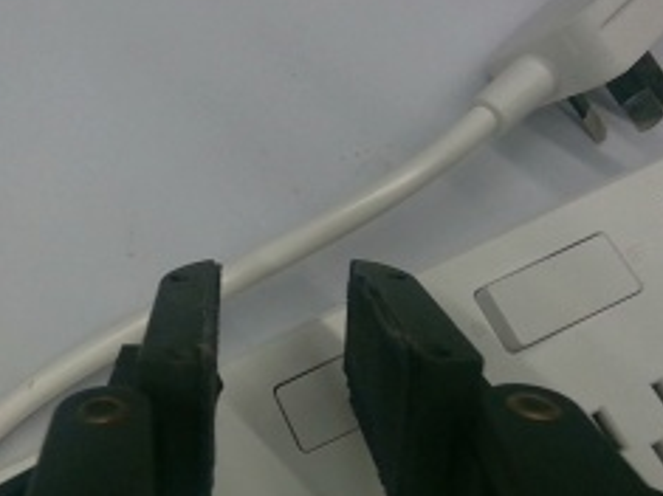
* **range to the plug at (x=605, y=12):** 14 cm.
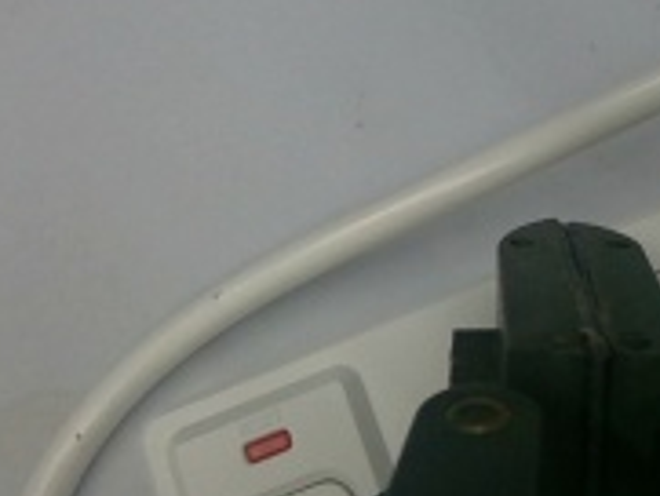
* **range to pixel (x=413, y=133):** 15 cm.
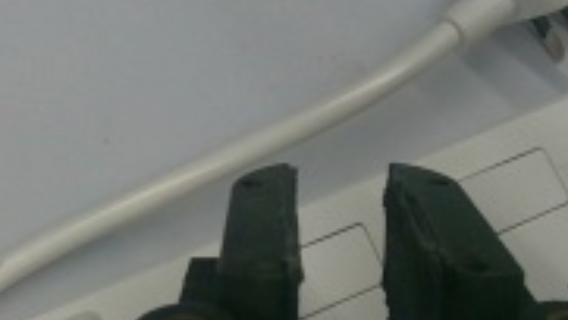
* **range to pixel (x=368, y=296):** 14 cm.
